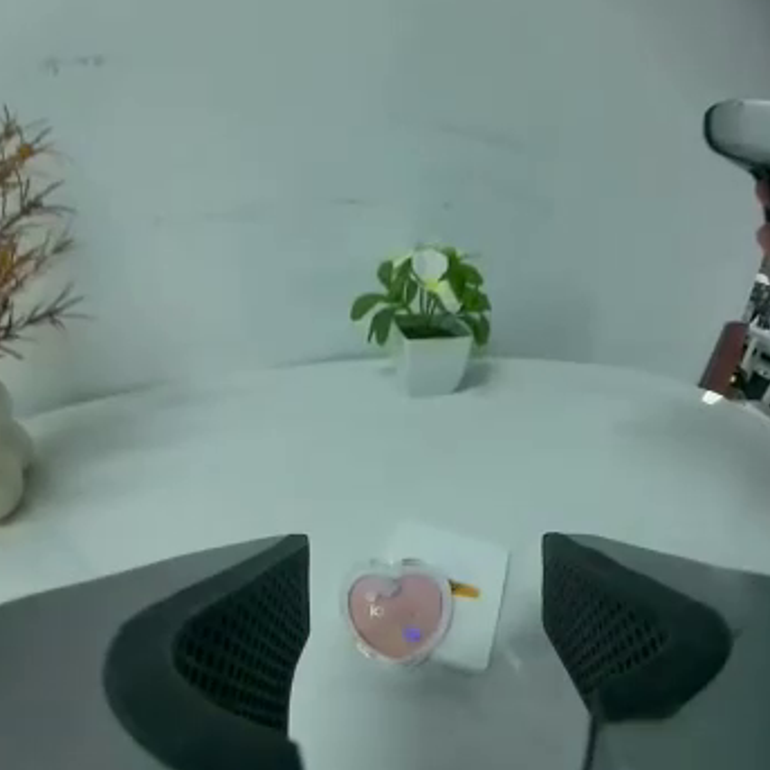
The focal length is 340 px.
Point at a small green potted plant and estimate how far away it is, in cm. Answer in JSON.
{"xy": [425, 315], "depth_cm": 31.2}
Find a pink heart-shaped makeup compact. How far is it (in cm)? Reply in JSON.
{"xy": [396, 611], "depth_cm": 14.7}
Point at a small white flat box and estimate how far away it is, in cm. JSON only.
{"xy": [472, 587], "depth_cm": 16.7}
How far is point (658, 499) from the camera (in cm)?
23.9
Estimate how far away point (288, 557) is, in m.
0.07
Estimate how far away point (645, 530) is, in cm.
21.2
